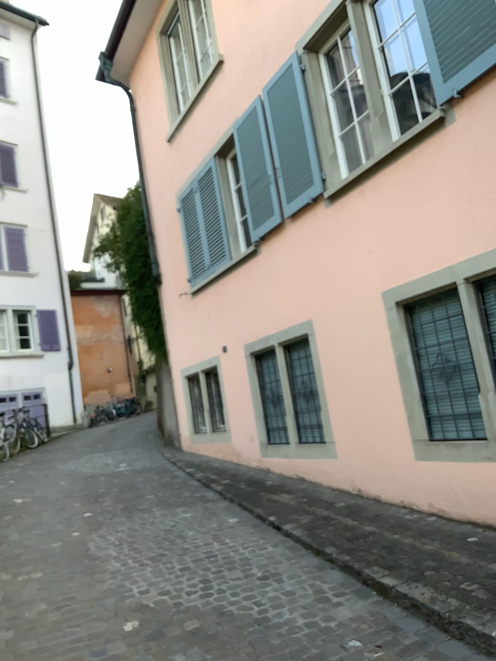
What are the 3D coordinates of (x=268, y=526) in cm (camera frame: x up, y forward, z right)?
(-168, 472, 17)

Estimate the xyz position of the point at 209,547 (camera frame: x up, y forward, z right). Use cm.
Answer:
(-170, 433, -31)

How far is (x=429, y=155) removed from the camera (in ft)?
13.6

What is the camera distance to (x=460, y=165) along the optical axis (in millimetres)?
3885

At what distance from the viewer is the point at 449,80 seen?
12.7 ft

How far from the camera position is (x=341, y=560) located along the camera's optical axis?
3736 mm

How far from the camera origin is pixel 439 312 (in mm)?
4309

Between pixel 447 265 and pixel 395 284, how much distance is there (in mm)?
517

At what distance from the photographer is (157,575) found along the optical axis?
3.87 metres

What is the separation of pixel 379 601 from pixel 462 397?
1.64 meters

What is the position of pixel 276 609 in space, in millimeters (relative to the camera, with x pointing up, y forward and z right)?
(-1630, 3234, 159)

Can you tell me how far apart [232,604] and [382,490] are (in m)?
2.02

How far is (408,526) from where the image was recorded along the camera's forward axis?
4055mm

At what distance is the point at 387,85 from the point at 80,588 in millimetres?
4418

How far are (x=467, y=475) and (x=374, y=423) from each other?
1041mm

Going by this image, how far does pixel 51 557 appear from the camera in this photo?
14.4ft

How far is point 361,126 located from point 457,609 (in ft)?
12.3

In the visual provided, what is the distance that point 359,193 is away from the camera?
16.0ft
